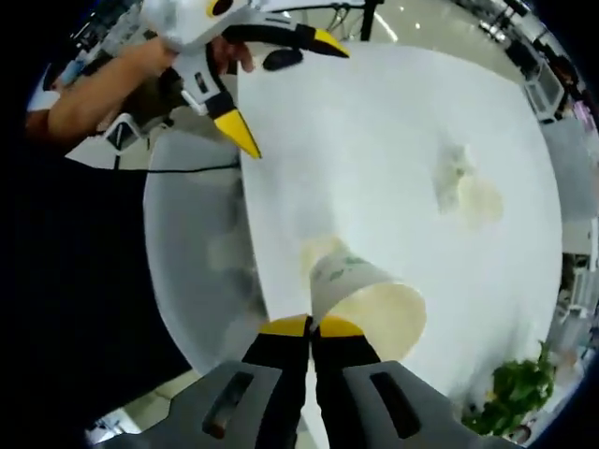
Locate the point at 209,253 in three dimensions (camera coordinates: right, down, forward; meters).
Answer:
(-0.174, 0.047, 0.315)

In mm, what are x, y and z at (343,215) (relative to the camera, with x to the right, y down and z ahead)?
(63, -21, 348)

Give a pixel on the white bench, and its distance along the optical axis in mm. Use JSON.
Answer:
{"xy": [374, 151], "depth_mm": 347}

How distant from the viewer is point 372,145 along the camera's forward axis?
1.140 ft

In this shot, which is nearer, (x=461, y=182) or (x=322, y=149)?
(x=461, y=182)

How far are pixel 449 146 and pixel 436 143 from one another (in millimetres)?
39

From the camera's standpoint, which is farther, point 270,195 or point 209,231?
point 270,195

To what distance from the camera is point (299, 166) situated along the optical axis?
354 mm

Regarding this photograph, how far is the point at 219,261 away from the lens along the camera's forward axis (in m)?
0.33

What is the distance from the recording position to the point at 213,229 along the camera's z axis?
327 mm

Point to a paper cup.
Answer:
(369, 297)

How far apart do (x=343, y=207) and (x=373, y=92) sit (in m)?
0.28

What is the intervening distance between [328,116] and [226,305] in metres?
0.42

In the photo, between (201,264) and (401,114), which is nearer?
(201,264)

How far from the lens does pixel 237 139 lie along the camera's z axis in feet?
0.47

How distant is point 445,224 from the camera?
0.34 metres

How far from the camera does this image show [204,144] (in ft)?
0.96

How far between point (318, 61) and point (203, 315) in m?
0.60

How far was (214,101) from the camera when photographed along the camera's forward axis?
0.413 ft
